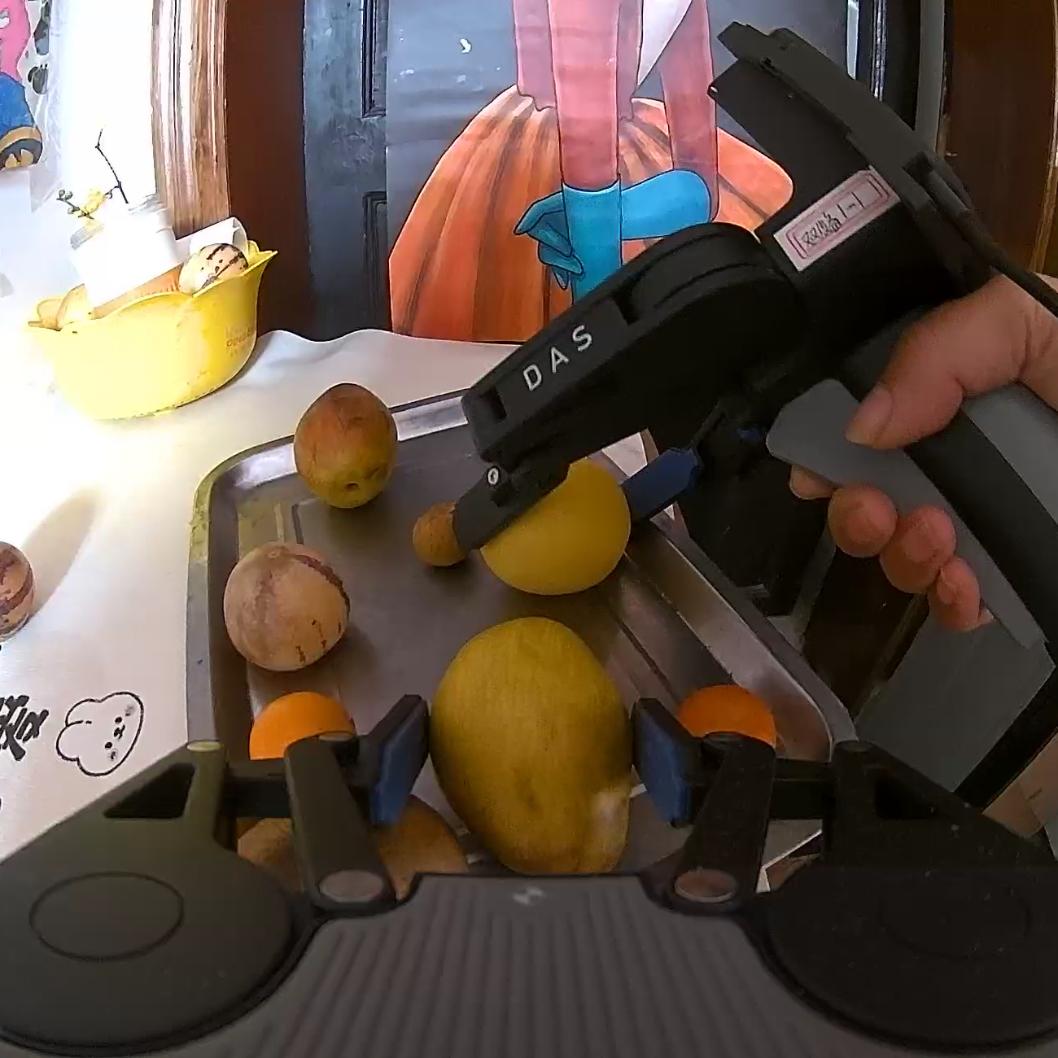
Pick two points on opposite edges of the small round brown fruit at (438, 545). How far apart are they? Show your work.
Real size ≈ 2.4 cm
Endpoints: (429, 509), (443, 566)
Size in pixels = √((443 − 429)² + (566 − 509)²) = 59 px
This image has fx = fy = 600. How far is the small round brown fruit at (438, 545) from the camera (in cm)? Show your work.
Distance from the camera = focal length × real size ÷ size in pixels = 600 × 2.4 ÷ 59 = 24.4 cm
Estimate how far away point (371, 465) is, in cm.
26.5
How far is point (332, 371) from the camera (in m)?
0.44
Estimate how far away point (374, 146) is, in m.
0.57
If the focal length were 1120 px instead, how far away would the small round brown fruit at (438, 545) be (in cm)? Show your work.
Distance from the camera = focal length × real size ÷ size in pixels = 1120 × 2.4 ÷ 59 = 45.6 cm
